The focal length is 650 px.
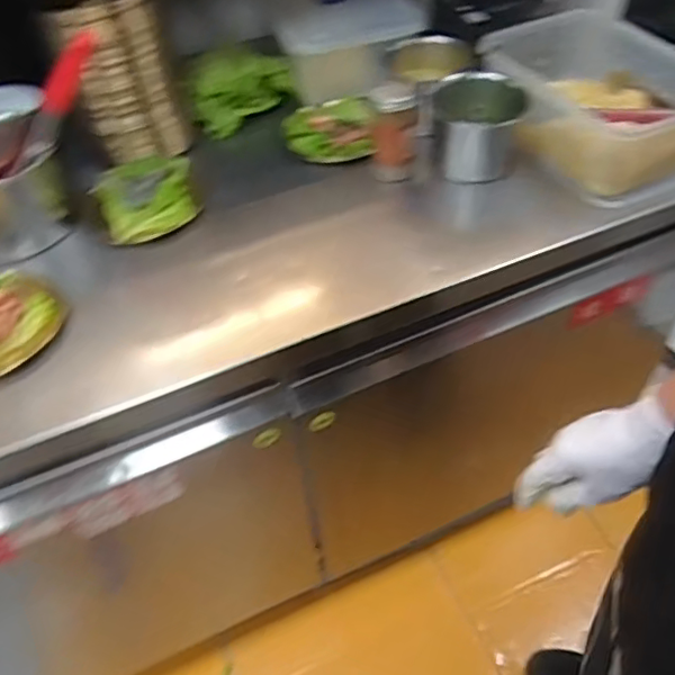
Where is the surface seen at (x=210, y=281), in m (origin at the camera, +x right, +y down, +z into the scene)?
(-0.159, -0.070, 0.814)

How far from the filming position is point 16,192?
848 millimetres

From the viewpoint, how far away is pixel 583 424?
549mm

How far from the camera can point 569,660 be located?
1220mm

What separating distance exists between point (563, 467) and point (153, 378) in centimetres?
48.4

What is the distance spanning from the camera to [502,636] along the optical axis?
1299 mm

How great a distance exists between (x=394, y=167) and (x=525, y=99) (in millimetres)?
204

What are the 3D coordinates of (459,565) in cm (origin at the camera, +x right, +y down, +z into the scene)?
(25.5, 47.6, 135.7)

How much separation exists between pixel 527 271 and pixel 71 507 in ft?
2.045

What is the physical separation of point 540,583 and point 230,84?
1.136 m

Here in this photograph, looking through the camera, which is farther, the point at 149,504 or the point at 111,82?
the point at 111,82

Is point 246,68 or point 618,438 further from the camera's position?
point 246,68

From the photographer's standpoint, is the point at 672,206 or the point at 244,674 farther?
the point at 244,674

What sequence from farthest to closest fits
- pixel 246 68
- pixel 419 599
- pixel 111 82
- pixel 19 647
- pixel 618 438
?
pixel 419 599
pixel 19 647
pixel 246 68
pixel 111 82
pixel 618 438

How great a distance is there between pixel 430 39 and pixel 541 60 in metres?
0.176

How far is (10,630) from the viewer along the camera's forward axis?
3.864 ft

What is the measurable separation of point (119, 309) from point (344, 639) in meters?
0.880

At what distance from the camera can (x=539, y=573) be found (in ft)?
4.462

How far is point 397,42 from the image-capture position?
3.316 feet

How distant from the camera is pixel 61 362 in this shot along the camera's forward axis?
30.42 inches

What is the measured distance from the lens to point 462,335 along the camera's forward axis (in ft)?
2.866

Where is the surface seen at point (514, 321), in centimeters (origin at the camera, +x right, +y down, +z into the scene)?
(24.7, -2.3, 90.4)

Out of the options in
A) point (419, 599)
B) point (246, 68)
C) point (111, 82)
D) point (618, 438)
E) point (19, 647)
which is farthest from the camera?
point (419, 599)
